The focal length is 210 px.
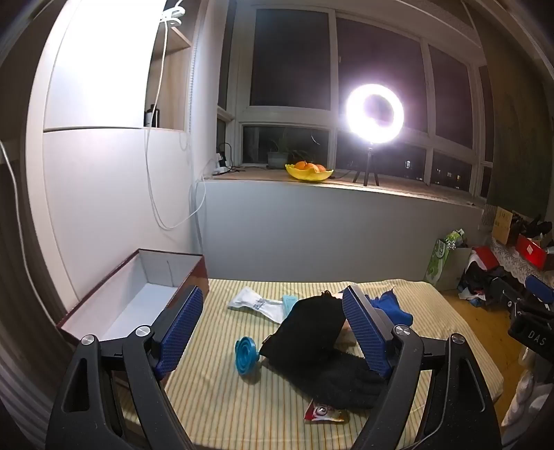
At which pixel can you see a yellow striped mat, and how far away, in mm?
(221, 398), 230 mm

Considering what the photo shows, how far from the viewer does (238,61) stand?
114.1cm

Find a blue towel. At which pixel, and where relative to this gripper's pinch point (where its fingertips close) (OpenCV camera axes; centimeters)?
(393, 306), offset (25.0, 12.2, 24.0)

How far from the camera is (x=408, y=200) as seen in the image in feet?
2.473

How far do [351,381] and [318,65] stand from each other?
166.9cm

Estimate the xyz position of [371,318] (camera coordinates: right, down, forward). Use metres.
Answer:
(0.043, 0.038, 0.081)

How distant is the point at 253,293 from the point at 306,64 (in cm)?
151.3

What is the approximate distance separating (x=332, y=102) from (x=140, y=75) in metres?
1.273

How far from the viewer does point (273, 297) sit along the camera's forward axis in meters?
0.461

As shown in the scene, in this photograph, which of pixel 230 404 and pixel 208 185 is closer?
pixel 230 404

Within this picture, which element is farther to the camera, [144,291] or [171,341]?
[144,291]

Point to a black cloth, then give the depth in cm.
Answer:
(308,329), 28.5 cm

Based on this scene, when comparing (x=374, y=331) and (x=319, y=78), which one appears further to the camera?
(x=319, y=78)

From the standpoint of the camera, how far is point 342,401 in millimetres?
200

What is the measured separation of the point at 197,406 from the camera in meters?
0.210

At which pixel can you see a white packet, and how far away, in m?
[254,304], 0.415 m

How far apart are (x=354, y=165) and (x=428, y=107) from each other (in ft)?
2.937

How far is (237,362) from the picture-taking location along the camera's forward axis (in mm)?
287

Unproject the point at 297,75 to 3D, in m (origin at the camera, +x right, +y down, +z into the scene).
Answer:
(0.172, -1.085, 1.193)

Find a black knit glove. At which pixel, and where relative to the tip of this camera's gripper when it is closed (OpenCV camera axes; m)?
[346, 380], offset (0.103, 0.175, 0.104)

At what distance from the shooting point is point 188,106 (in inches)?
25.74

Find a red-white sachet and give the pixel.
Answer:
(323,413)

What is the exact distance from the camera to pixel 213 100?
844 millimetres
